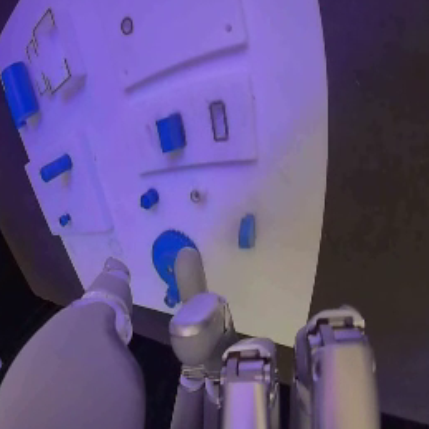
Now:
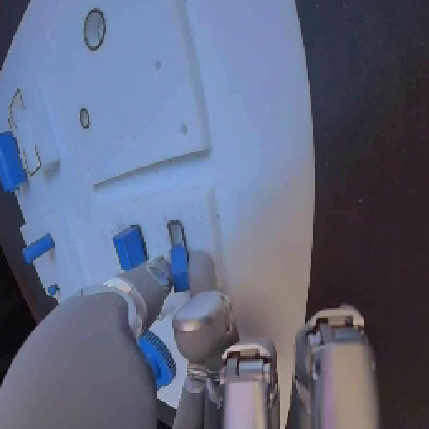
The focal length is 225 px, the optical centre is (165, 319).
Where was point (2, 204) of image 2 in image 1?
[1, 152]
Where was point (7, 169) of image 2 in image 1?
[19, 98]
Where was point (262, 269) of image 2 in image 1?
[291, 138]
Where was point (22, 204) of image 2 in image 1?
[29, 141]
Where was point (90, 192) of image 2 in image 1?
[121, 99]
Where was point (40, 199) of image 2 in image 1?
[57, 122]
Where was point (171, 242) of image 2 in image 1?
[212, 123]
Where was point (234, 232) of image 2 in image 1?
[267, 110]
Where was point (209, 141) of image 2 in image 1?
[247, 38]
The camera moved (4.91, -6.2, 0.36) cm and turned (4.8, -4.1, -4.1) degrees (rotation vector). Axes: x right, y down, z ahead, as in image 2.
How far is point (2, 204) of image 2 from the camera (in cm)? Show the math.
In image 1: (1, 152)
Lens distortion: too large to triangulate
Estimated depth: about 36.2 cm
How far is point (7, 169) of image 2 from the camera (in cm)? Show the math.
In image 1: (19, 98)
Lens distortion: too large to triangulate
Estimated depth: about 21.1 cm
